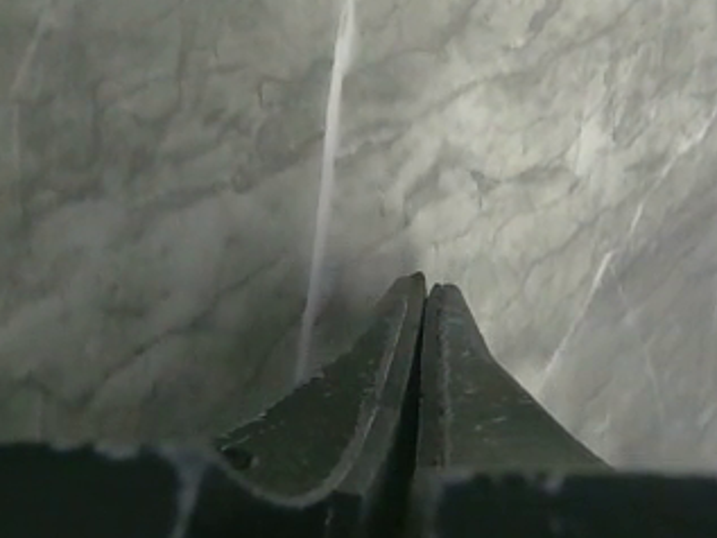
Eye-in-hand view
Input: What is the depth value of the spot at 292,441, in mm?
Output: 84 mm, roughly.
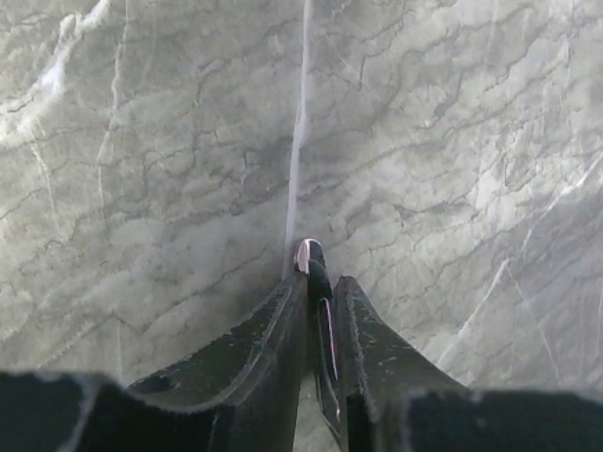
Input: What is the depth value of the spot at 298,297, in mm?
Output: 135 mm, roughly.
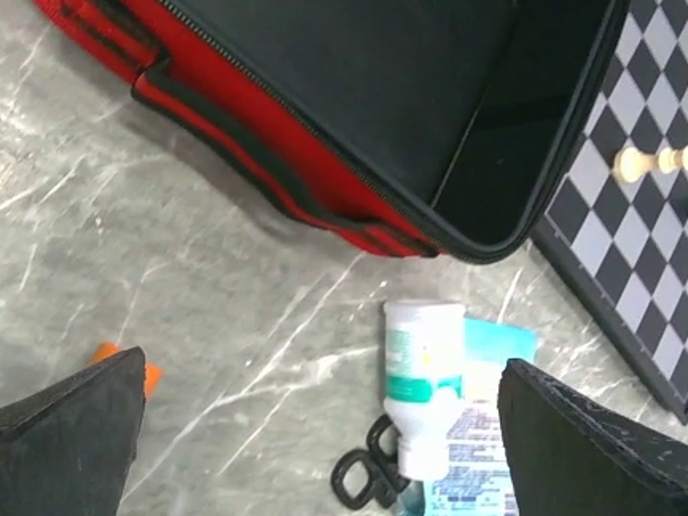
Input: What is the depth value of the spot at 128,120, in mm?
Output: 286 mm, roughly.
